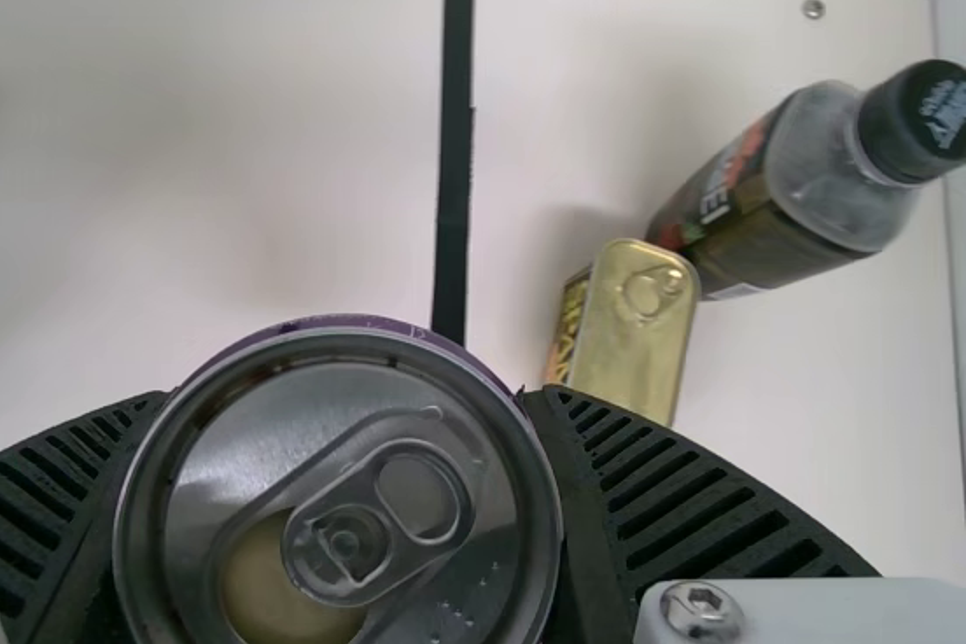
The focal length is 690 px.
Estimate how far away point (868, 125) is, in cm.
24.4
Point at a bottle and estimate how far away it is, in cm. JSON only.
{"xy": [763, 207], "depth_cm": 28.2}
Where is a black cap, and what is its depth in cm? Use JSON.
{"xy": [917, 121], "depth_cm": 23.4}
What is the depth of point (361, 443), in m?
0.08
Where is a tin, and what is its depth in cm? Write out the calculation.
Location: (629, 349)
Edges: (562, 311), (686, 341)
Span in the image = √((686 − 562)² + (341 − 311)²) = 128 px
Actual span ≈ 6.2 cm
Depth = focal length × actual span ÷ span in the image = 690 × 6.2 ÷ 128 = 33.4 cm
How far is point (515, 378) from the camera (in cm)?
37.1
